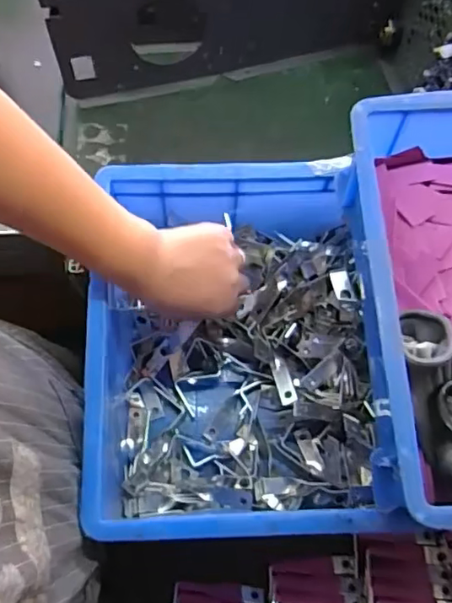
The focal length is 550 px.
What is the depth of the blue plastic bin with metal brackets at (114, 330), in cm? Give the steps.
Edge pixels: (247, 164), (247, 536)
True size ≈ 32.7 cm
Size in the image = 536 - 164 = 372 px
Distance = focal length × true size / size in the image = 550 × 32.7 / 372 = 48.3 cm
